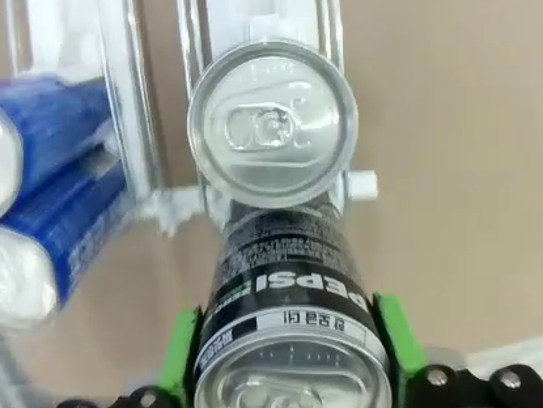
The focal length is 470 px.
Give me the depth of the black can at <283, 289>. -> The black can at <283, 289> sits about 4.9 in away.
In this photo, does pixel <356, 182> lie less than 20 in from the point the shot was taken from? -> yep
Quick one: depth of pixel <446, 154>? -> Somewhere near 12.1 in.
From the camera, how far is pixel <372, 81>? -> Depth: 11.3 in.
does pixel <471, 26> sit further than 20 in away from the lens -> nope
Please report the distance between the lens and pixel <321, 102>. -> Its depth is about 6.5 in.
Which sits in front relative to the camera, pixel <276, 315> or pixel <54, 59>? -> Pixel <276, 315>, it seems.
